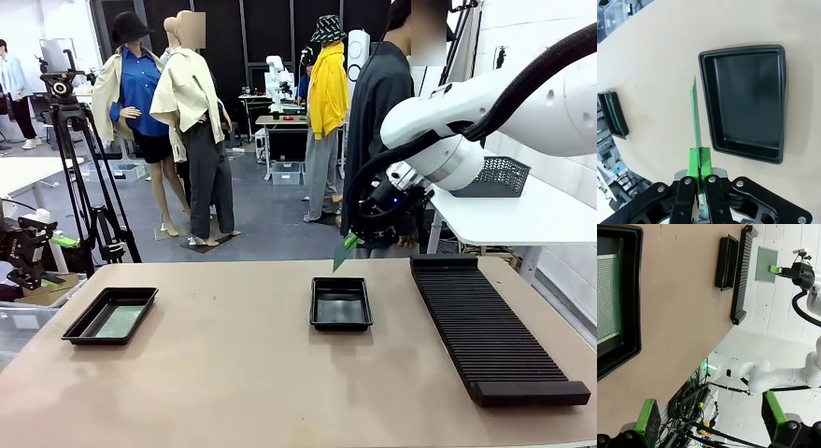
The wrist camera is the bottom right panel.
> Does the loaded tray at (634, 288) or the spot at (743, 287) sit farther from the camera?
The spot at (743, 287).
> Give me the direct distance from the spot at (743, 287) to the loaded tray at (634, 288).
77.4 centimetres.
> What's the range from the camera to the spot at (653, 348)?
37.9 centimetres.
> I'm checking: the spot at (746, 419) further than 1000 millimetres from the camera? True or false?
True.
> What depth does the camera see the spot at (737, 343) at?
221.4 centimetres.
